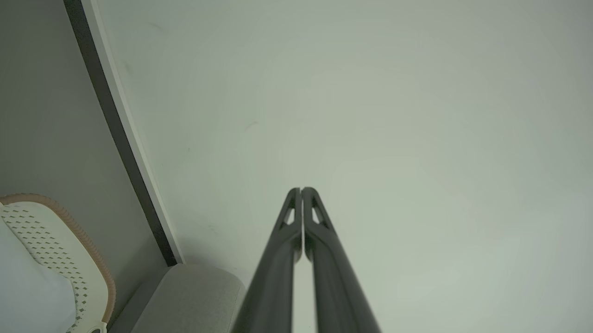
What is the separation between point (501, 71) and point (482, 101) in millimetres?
68

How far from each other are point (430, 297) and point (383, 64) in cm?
91.2

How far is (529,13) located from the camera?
16.66 inches

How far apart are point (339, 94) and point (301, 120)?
0.354 feet

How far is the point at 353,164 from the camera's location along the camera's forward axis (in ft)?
2.01

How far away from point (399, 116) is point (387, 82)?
0.295ft

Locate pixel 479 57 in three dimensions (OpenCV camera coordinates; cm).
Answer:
(39.2, -25.5, 47.1)

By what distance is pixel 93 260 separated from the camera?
0.38 meters

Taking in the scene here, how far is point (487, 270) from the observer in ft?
2.65

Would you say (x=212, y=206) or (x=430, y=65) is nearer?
(x=430, y=65)

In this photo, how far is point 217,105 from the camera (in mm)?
544

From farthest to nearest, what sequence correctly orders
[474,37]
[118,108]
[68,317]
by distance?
[118,108], [474,37], [68,317]

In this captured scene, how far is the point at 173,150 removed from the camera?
60.8 centimetres

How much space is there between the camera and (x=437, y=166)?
0.61m

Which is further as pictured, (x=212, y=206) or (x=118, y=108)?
(x=212, y=206)

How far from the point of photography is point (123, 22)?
0.46 meters

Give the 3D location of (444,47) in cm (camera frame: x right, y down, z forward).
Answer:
(31.2, -27.1, 46.6)

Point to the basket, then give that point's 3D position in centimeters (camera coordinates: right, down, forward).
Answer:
(55, 240), at (-39.9, 10.7, 35.1)
